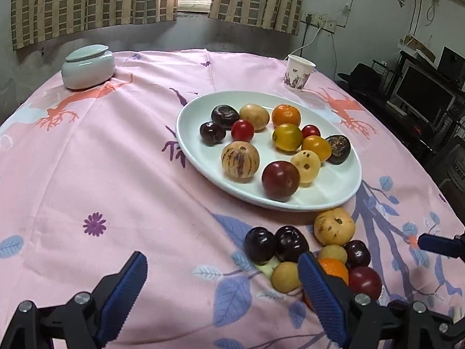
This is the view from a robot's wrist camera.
> If the photo is revealed on screen with a downward wipe, which of the striped pale melon-like fruit seen at x=240, y=157 or the large pale yellow fruit seen at x=334, y=227 shows up first?
the striped pale melon-like fruit
> After trading the spots of the striped pale melon-like fruit seen at x=240, y=157 and the large pale yellow fruit seen at x=334, y=227, which way would the striped pale melon-like fruit seen at x=240, y=157 have moved in the picture, right or left?
right
> If y coordinates were measured upward from the bottom edge of the photo, which of the striped pale melon-like fruit seen at x=240, y=157 or the large pale yellow fruit seen at x=334, y=227 would have the smaller y?
the large pale yellow fruit
> If both were identical tools, which would look smaller to this wrist camera, the large pale yellow fruit seen at x=334, y=227 or the orange seen at x=285, y=113?
the orange
